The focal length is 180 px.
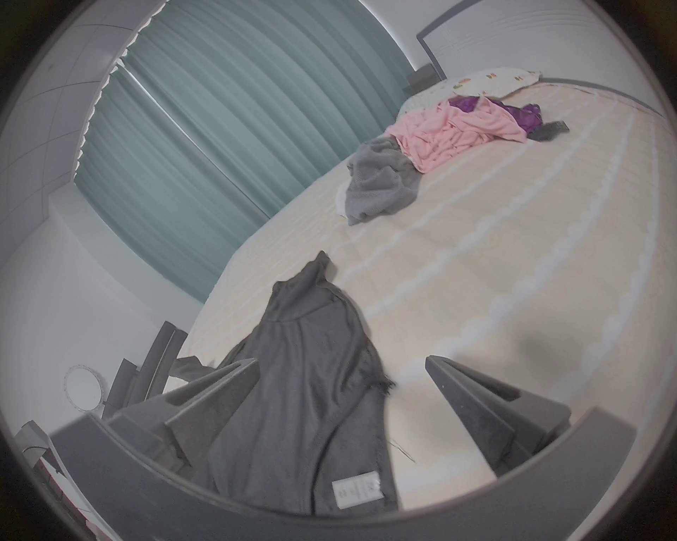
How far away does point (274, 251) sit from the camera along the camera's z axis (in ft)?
1.87

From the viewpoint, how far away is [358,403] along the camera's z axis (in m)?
0.13

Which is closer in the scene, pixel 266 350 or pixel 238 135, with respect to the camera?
pixel 266 350

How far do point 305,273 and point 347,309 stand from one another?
9.9 cm

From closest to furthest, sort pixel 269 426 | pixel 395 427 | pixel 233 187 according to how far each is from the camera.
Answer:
1. pixel 395 427
2. pixel 269 426
3. pixel 233 187

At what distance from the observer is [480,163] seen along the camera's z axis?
0.22 metres

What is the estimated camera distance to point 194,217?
141.4 centimetres

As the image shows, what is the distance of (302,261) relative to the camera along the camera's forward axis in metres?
0.38

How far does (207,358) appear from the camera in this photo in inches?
15.37

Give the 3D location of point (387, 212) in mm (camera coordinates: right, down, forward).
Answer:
(82, -97, 287)

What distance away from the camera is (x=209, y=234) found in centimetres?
153.7

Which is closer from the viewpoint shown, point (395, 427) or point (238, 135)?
point (395, 427)

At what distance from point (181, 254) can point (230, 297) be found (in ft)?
5.68

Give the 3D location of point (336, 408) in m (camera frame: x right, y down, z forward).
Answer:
(-0.001, 0.119, 0.135)

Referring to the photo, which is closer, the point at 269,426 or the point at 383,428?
the point at 383,428

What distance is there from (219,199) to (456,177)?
1.72m

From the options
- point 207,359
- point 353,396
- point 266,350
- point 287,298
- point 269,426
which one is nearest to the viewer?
point 353,396

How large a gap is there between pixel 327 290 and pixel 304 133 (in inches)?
54.73

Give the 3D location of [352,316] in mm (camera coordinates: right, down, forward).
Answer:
(15, 47, 186)

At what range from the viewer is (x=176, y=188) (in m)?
1.22

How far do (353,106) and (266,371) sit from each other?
1.59 meters

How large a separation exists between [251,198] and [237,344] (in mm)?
1432

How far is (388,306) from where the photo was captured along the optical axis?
18.0cm
